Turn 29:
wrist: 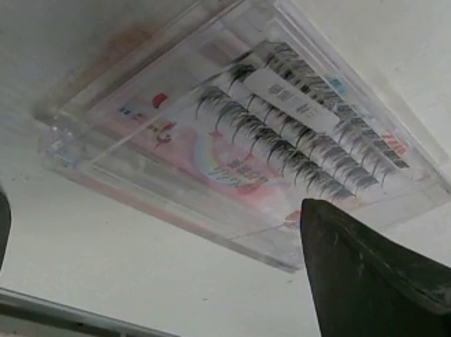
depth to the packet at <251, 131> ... 144 mm.
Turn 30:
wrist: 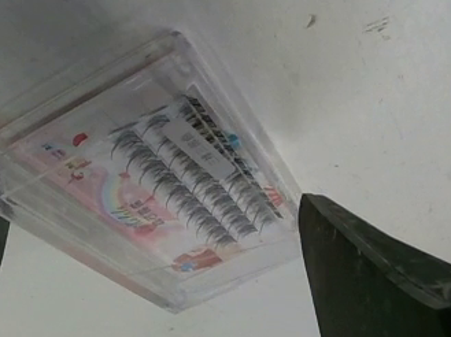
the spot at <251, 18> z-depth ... 124 mm.
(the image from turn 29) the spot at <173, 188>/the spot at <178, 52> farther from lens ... The spot at <173, 188>.
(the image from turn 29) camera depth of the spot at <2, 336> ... 224 mm.
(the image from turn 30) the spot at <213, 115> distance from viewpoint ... 143 mm.
